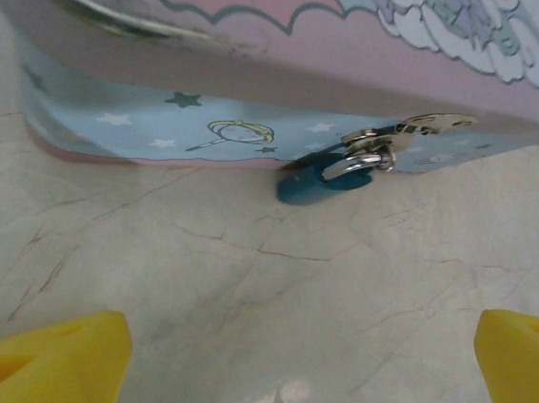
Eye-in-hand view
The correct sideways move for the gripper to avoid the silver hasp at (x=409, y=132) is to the left.
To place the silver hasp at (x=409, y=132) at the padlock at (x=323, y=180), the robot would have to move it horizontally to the left in the image.
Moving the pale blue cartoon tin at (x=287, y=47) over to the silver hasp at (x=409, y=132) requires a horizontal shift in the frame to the right.
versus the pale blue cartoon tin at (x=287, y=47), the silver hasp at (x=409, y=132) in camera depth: farther
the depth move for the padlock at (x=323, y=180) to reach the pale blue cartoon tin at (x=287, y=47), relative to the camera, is closer
